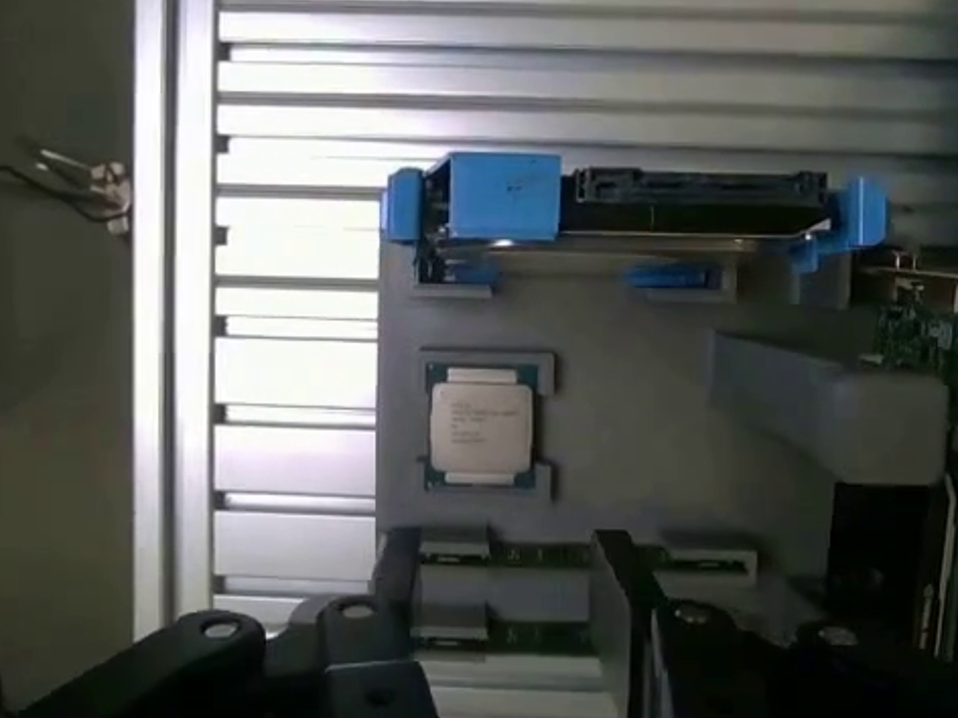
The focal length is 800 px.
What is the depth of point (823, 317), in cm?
33.4
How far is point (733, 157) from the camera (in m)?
0.343
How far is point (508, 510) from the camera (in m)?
0.348
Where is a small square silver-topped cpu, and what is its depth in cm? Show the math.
Pixel: (484, 422)
Endpoints: (431, 433), (532, 433)
Size in the image = 532 - 431 = 101 px
Actual size ≈ 4.2 cm
Distance = focal length · actual size / size in the image = 800 · 4.2 / 101 = 33.3 cm
